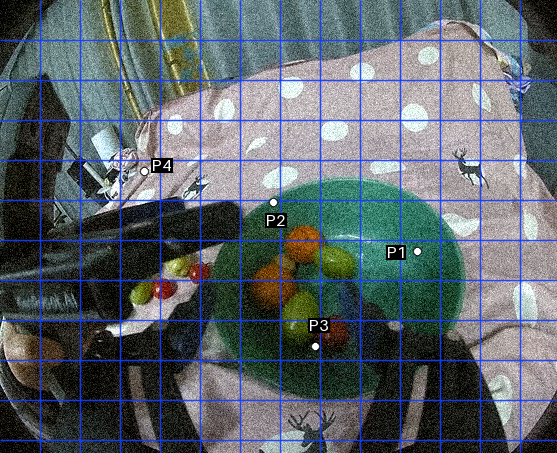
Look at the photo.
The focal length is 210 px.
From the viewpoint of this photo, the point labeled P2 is 0.22m away.
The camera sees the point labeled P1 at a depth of 0.18m.
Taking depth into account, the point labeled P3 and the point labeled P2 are 0.15m apart.
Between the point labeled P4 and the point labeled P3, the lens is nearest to the point labeled P3.
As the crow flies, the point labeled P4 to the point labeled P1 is 0.77m.
